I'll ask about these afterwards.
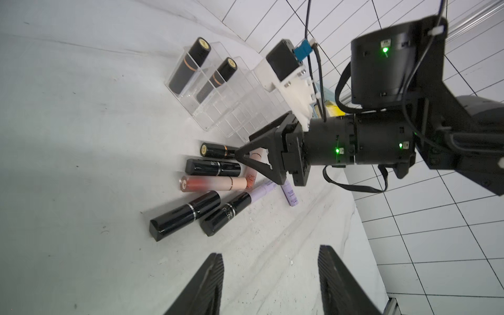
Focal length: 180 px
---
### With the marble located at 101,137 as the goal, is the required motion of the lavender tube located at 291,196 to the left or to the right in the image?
left

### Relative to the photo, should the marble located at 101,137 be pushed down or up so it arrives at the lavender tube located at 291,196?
down

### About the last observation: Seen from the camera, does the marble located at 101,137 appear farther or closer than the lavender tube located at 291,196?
closer

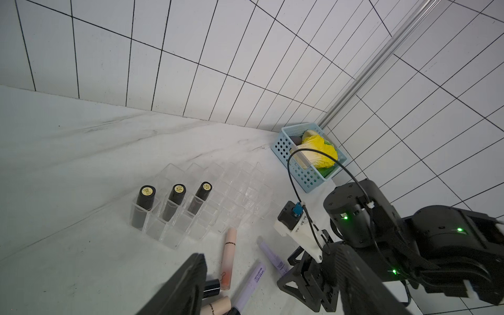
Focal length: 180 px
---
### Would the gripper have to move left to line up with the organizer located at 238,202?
Yes.

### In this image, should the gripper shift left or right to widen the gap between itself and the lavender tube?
left

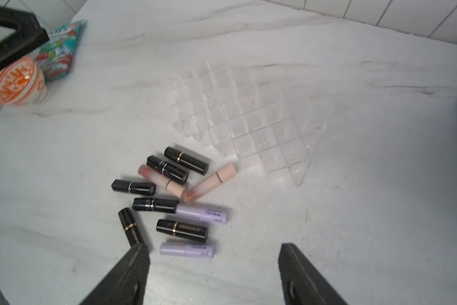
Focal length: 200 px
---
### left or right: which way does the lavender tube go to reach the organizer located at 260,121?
right

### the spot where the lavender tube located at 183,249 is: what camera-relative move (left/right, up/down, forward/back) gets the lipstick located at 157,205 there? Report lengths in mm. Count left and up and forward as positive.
-45, -55, -24

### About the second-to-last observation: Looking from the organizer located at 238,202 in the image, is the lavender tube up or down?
down

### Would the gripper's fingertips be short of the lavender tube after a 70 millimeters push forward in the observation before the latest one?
Yes.

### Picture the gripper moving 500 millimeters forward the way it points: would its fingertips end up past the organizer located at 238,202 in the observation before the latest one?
Yes.

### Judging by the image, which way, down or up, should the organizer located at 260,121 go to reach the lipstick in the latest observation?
down

